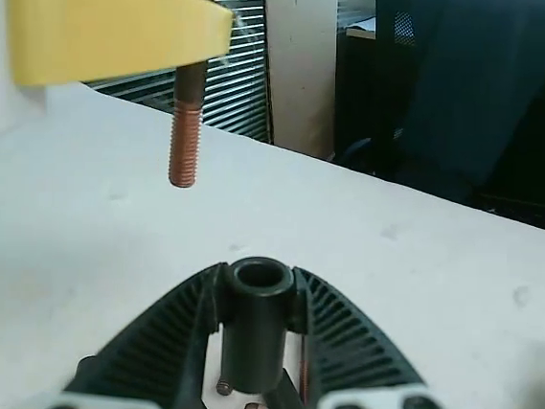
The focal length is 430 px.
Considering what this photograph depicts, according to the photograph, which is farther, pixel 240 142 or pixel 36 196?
pixel 240 142

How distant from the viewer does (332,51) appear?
1.761 m

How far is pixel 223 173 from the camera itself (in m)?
0.450

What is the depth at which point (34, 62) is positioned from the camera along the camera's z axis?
0.076 meters

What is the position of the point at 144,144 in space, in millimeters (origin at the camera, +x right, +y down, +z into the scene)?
(-147, -69, 496)

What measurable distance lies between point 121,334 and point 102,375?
0.043 feet

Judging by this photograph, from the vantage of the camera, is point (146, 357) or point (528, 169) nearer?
point (146, 357)

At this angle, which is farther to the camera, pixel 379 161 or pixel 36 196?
pixel 379 161

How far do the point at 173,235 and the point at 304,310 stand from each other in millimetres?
257

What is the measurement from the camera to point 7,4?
70 mm

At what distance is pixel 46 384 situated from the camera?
0.236 meters

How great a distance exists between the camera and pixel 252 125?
5.384 ft

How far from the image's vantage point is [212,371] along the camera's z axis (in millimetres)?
251

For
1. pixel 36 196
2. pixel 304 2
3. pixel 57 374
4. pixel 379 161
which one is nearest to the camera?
pixel 57 374

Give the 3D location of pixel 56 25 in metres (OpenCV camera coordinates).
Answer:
(-0.038, -0.031, 0.076)

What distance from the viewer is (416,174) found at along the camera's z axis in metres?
0.624

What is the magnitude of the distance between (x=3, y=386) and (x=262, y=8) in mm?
1419

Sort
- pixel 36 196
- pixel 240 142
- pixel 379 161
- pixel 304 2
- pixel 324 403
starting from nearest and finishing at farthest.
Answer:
pixel 324 403, pixel 36 196, pixel 240 142, pixel 379 161, pixel 304 2

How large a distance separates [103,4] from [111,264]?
26.6 centimetres

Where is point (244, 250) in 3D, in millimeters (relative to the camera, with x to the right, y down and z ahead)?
(-22, 37, 346)

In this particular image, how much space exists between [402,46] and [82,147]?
1.442 feet

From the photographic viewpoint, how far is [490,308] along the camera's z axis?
0.311m

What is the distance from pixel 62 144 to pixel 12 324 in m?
0.268
